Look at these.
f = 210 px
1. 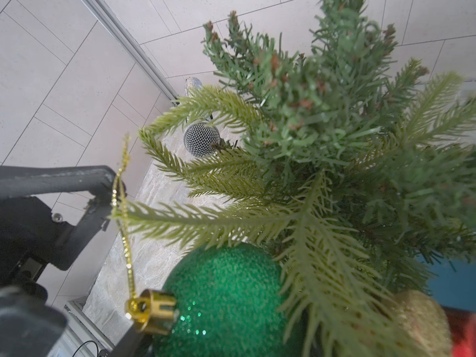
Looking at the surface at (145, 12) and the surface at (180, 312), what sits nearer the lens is the surface at (180, 312).
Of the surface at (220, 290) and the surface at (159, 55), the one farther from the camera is the surface at (159, 55).
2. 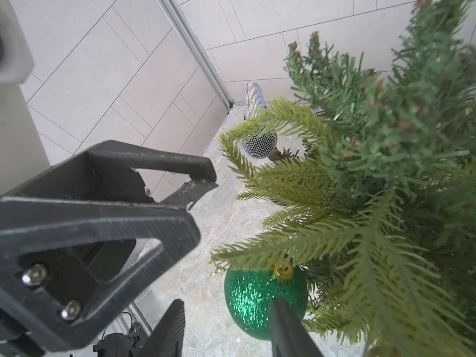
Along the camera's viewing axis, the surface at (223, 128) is 0.808m out.
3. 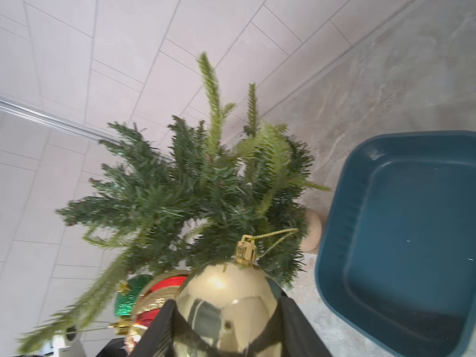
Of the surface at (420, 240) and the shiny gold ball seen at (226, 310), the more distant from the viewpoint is the surface at (420, 240).
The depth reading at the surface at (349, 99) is 0.446m.
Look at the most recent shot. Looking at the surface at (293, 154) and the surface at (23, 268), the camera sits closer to the surface at (293, 154).
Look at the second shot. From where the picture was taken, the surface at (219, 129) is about 0.821m away.
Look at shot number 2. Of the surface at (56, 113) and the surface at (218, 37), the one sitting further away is the surface at (218, 37).
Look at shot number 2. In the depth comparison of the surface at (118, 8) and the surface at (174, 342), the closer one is the surface at (174, 342).
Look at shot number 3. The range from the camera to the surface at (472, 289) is 0.254m.
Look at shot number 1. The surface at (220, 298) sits 0.066m from the camera.
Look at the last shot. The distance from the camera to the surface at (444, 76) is 0.329m.
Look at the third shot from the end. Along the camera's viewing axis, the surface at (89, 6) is 0.532m out.
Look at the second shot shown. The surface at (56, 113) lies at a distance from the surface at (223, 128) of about 0.492m.
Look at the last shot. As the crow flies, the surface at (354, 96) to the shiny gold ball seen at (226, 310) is 0.472m.
